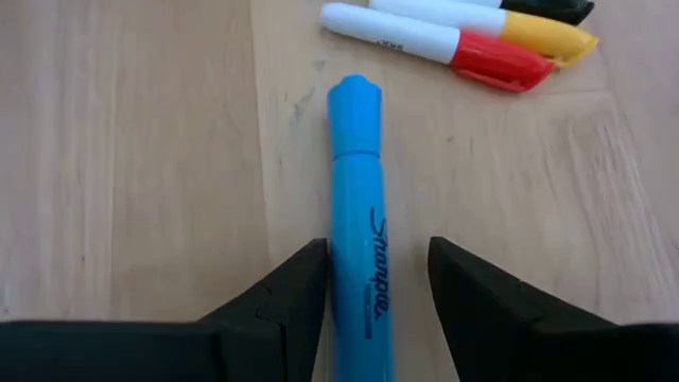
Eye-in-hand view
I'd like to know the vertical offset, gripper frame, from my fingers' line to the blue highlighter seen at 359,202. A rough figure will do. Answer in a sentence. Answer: That's 2 centimeters up, gripper frame.
